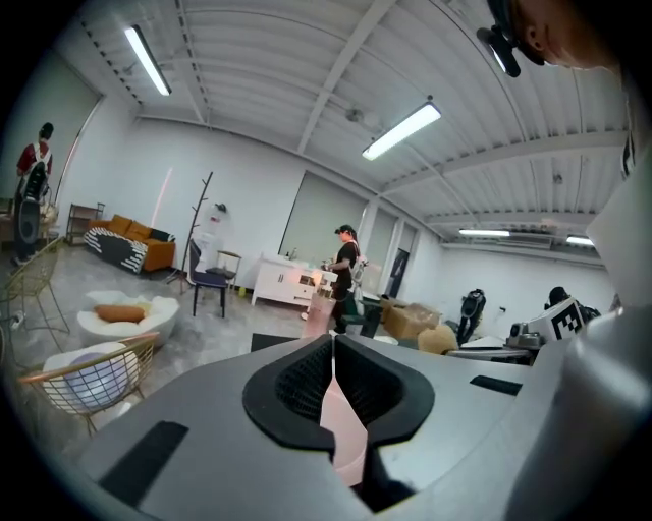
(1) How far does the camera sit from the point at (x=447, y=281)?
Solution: Somewhere near 412.0 cm.
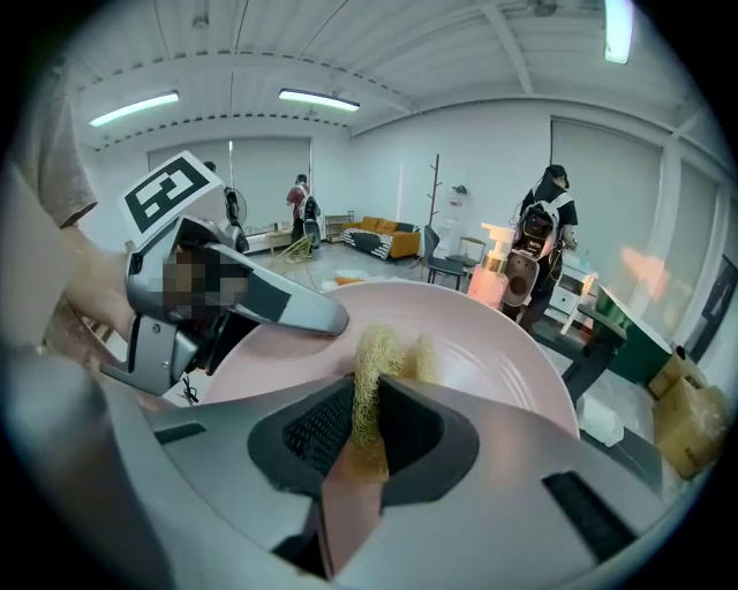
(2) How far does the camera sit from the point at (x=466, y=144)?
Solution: Somewhere near 188.2 cm.
